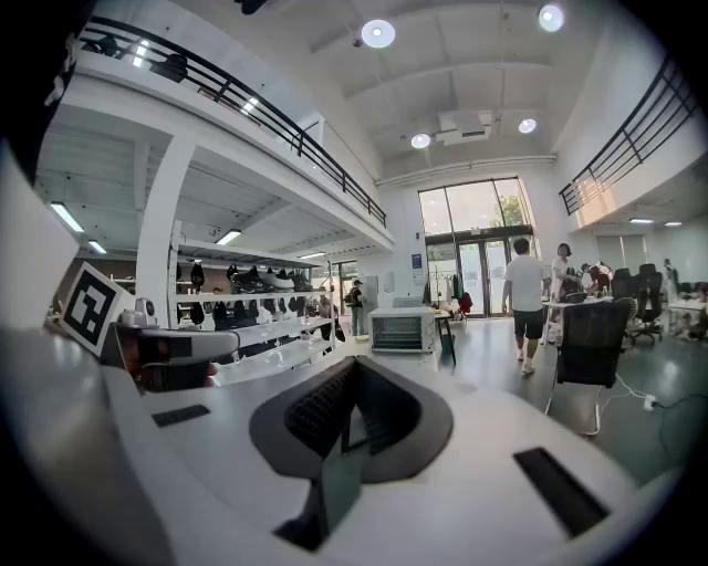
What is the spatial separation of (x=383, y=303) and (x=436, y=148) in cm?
533.6

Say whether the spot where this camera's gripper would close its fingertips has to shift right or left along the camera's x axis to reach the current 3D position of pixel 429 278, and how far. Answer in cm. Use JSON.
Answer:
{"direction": "right", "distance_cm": 222.1}

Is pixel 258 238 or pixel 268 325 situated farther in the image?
pixel 258 238

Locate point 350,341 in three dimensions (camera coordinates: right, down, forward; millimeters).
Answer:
(-62, 546, 1373)

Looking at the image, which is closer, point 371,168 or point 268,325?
point 268,325

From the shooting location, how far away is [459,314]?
437.5 cm

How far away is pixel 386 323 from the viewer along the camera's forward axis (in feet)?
3.56

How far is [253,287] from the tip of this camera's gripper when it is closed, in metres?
1.78

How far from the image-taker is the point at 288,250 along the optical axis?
514.3 centimetres

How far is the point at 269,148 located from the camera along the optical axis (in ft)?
4.75

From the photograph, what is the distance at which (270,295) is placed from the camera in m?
1.64

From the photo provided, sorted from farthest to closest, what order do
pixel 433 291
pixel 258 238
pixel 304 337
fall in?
pixel 433 291
pixel 258 238
pixel 304 337

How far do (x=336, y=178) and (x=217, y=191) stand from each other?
226.1 centimetres

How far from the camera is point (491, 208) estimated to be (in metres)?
4.15

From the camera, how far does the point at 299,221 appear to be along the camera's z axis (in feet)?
11.14

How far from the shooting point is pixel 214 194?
1.93m

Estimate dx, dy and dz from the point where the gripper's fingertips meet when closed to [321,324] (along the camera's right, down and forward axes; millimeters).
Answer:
(-513, 633, 2231)

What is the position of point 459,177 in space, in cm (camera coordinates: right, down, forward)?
(332.7, -324.8, 449.3)

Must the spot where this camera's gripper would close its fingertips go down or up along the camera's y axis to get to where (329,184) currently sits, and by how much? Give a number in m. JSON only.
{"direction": "up", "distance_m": 1.478}

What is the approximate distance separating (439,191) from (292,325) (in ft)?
18.89

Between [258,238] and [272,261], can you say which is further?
[258,238]

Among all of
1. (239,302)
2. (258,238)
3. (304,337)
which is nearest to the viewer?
(239,302)

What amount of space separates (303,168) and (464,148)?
5.12 meters

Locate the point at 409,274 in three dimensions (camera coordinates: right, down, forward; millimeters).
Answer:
(1650, -72, 5137)

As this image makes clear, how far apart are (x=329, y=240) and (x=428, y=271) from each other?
3.11m

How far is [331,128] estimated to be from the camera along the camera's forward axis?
3.29 m

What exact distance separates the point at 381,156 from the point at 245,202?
16.138ft
